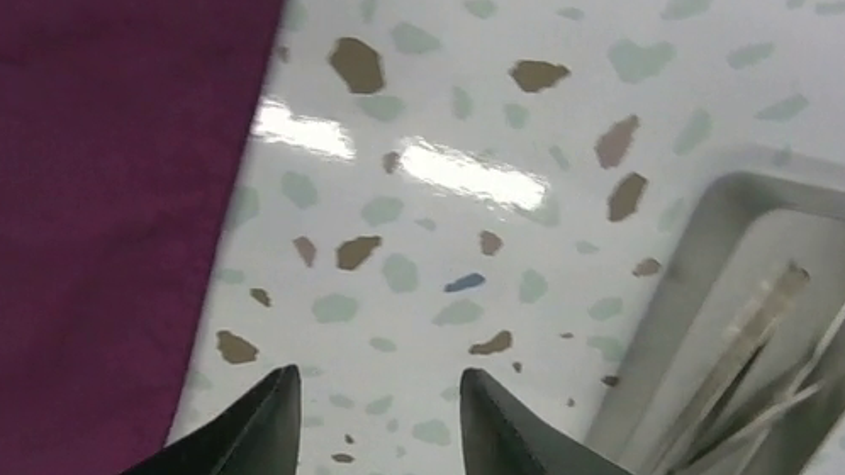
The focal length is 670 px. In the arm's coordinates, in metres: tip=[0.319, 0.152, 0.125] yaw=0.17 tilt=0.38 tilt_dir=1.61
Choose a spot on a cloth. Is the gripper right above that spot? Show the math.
Cloth: pixel (50, 50)
Where the gripper would land: (366, 203)
Gap right in the picture ≈ -0.102 m
Gap up in the picture ≈ 0.057 m
Picture right, in the arm's axes = (cos(yaw), sin(yaw)) = (cos(0.17), sin(0.17)) = (0.986, 0.169)
Picture up, in the arm's axes = (-sin(yaw), cos(yaw)) = (-0.169, 0.986)
Move = gap right × picture right + gap up × picture up = -0.102 × (0.986, 0.169) + 0.057 × (-0.169, 0.986) = (-0.110, 0.039) m
Goal = tip + move = (0.319, 0.152) + (-0.110, 0.039) = (0.209, 0.191) m
Distance to move = √((-0.110)² + 0.039²) = 0.117 m
Lined up (within 0.02 m)? 0.117 ≥ 0.02, so no
